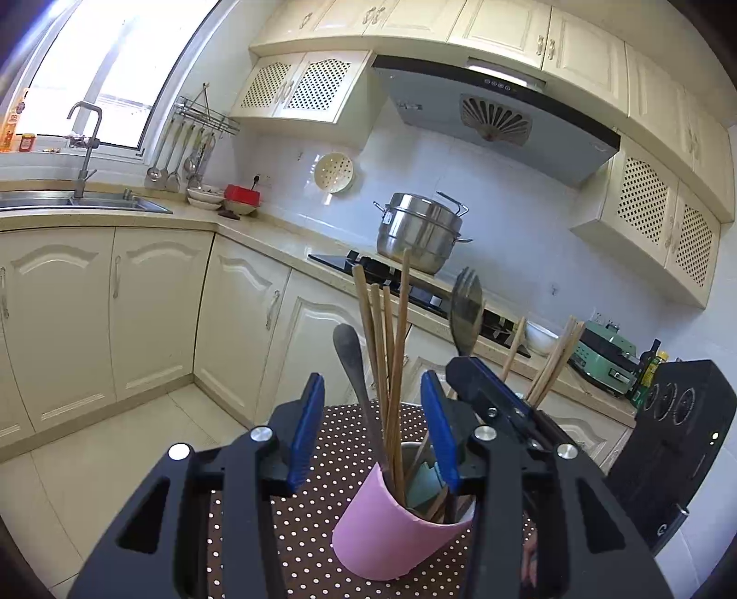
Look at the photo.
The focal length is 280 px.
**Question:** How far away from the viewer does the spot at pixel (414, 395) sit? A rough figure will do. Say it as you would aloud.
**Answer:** Seventy-seven centimetres.

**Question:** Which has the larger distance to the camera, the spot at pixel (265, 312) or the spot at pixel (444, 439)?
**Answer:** The spot at pixel (265, 312).

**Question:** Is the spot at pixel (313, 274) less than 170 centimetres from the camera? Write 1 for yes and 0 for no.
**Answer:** 1

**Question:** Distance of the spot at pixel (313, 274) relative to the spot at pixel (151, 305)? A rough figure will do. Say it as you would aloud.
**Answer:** Sixty-one centimetres.

